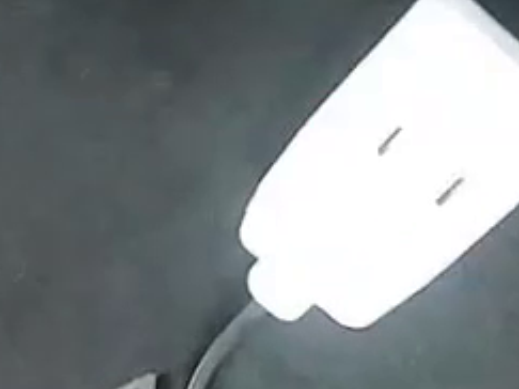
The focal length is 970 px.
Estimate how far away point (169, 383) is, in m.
0.186
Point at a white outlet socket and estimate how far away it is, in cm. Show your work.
Pixel: (413, 161)
Endpoints: (319, 107), (469, 247)
Size in the image = sqrt((469 - 319)^2 + (247 - 107)^2) = 205 px
True size ≈ 3.2 cm
Depth = focal length * true size / size in the image = 970 * 3.2 / 205 = 15.1 cm
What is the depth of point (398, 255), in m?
0.153
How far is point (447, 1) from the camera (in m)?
0.145
